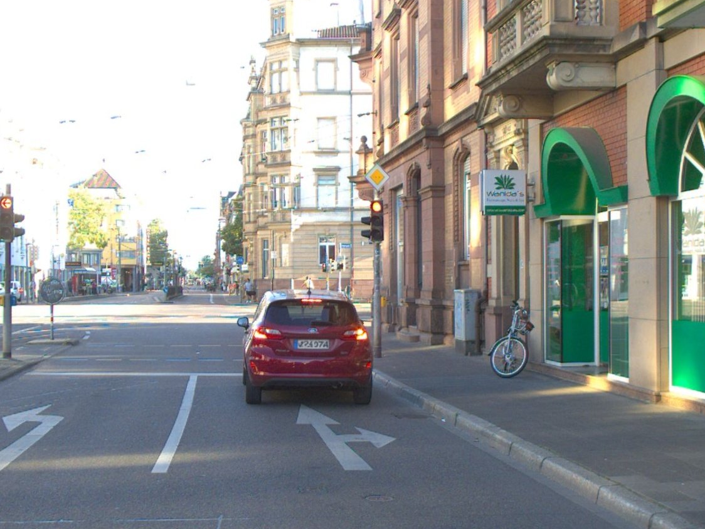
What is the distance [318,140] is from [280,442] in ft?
206

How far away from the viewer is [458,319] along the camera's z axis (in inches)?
821

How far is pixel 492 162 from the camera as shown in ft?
63.8

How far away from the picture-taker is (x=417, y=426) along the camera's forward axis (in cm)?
1131

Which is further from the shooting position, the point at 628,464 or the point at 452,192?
the point at 452,192

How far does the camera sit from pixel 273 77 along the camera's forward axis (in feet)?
238

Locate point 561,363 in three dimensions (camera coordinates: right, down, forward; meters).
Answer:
(3.27, 1.48, 15.82)

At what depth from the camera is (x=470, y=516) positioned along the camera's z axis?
6.88 meters

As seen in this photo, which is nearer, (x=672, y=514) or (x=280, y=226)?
(x=672, y=514)

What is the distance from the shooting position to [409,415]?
12.5m

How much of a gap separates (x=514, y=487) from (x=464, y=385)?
6.80 meters

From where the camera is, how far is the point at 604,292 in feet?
51.8

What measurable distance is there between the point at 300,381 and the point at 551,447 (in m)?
4.55

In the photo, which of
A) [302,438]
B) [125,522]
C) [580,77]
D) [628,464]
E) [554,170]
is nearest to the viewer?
[125,522]

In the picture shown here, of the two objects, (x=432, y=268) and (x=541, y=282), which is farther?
(x=432, y=268)

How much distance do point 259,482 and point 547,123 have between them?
10.0 metres

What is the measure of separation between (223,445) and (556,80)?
22.0 feet

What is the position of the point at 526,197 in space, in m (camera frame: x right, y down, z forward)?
(2.87, -1.05, 16.76)

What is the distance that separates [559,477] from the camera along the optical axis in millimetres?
8436

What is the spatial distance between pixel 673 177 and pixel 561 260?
397 cm

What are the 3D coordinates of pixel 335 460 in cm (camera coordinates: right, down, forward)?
(-15, 166, 895)

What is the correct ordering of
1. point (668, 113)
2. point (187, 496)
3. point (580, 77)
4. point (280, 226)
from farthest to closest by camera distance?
point (280, 226)
point (580, 77)
point (668, 113)
point (187, 496)

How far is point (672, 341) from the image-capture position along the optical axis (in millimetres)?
12317
